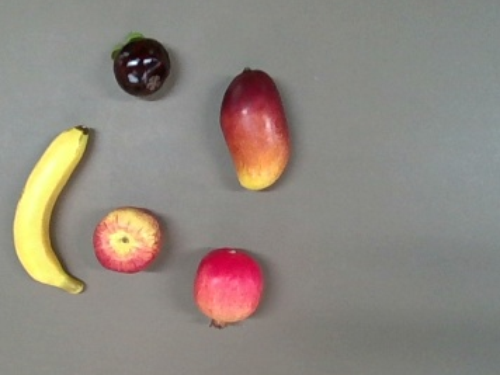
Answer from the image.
### Mirror this picture across its vertical midline: is the apple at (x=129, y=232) now left or right of centre?
right

### To get the apple out of the picture by the shortest sideways route, do I slide it right or left?
left

### Which has less clearance from the photo's bottom edge, the apple or the banana?
the apple

### Panning which way, right or left, would be sensible if you want the banana centred in the shot?
left

